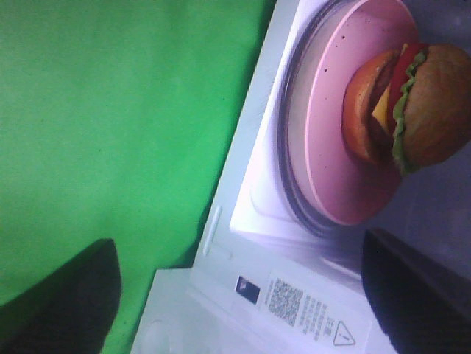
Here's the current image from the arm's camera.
Suppose a hand presses on the camera-view right side of the burger and shoves it sideways; will the burger go toward the gripper or away from the gripper? toward the gripper
To grab the burger, should the operator jog the gripper to the left or right, as seen in the camera image? right
